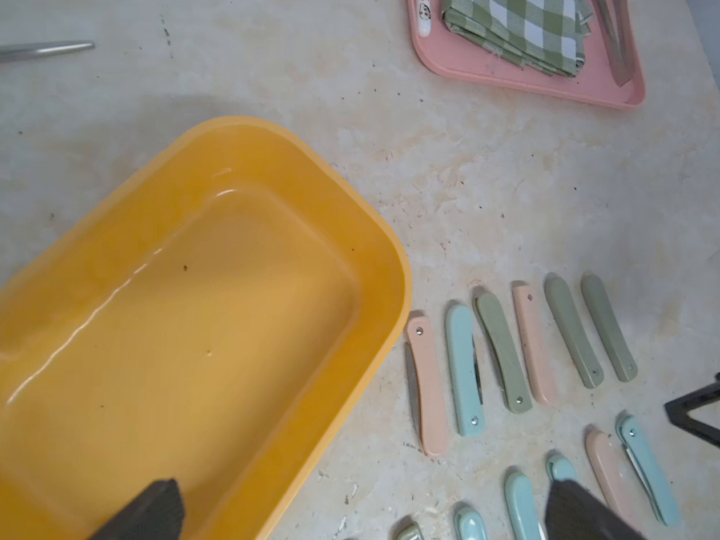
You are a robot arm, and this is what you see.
left-right and up-down from the gripper's centerline to the pink tray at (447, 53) = right: 10 centimetres, up: 9 centimetres
jaw tips to the pink tray forward along the tool axis = 36 centimetres
